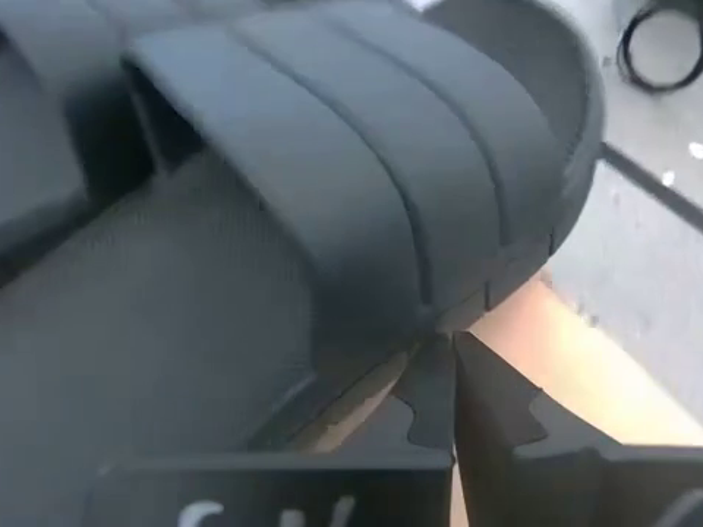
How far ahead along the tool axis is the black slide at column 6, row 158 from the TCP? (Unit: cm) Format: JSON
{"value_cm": 3.9}
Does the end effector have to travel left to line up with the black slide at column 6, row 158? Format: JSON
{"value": true}
